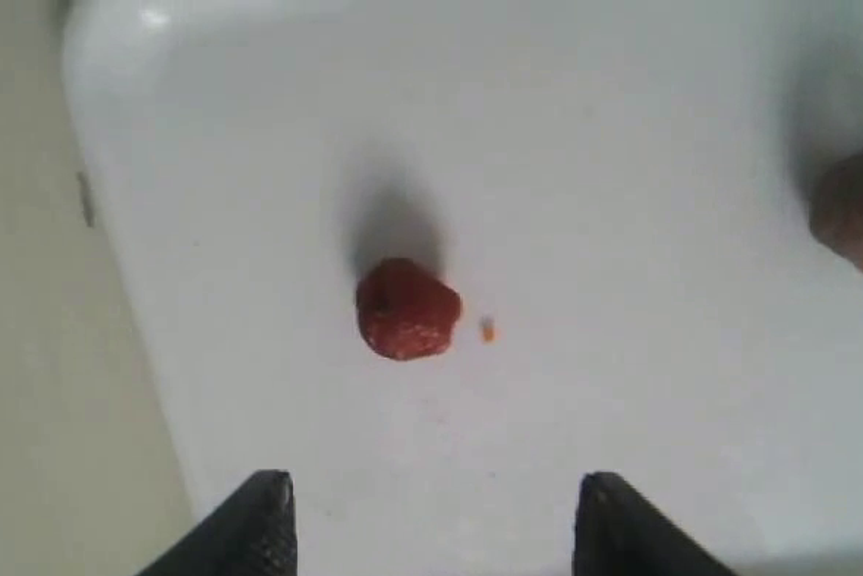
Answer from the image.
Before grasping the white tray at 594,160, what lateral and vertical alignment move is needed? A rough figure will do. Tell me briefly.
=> Roughly 40 mm to the right and 47 mm up.
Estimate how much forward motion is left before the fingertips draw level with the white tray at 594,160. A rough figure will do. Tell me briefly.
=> Something like 77 mm.
